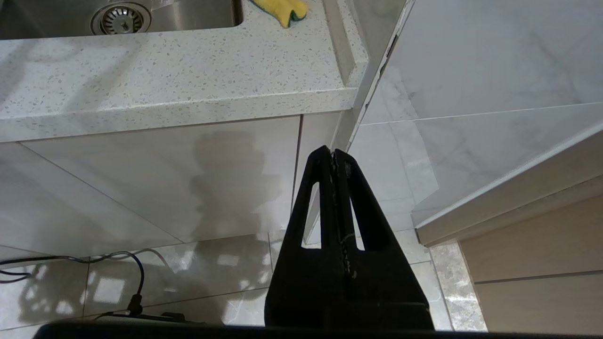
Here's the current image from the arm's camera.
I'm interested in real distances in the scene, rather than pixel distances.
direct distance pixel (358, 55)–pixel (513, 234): 0.78 meters
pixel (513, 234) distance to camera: 0.80 meters
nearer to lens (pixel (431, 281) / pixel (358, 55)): pixel (358, 55)
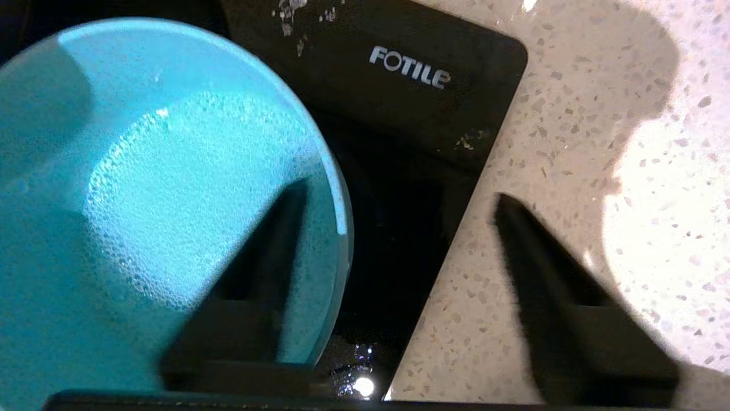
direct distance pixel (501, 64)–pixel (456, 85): 0.02 meters
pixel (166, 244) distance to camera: 0.16 meters
